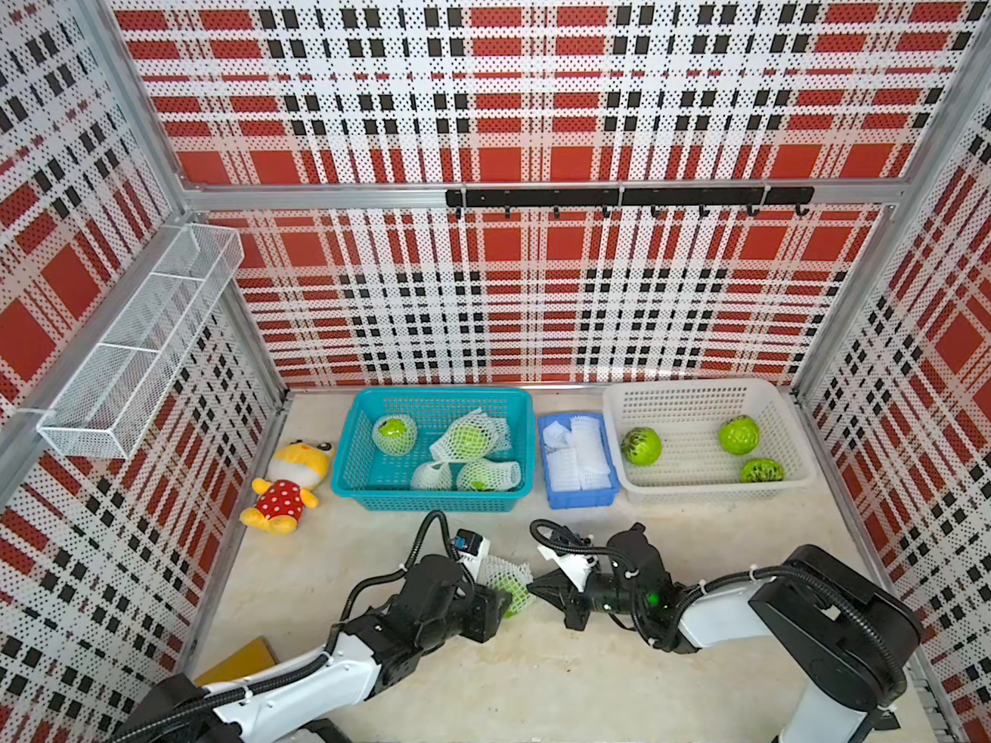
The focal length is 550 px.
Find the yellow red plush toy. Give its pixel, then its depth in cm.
(301, 465), 101.4 cm
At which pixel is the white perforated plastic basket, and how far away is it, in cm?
(704, 465), 109.8 cm
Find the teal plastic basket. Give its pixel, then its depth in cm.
(441, 448), 100.0 cm
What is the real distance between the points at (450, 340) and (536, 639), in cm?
64.1
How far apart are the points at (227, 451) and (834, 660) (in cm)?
105.0
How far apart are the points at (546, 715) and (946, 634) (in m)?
0.640
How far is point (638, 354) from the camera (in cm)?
123.4
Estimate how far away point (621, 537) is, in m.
0.755
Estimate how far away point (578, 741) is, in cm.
78.9
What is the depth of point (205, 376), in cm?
101.0
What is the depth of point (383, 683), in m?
0.622
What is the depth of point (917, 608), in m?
0.933
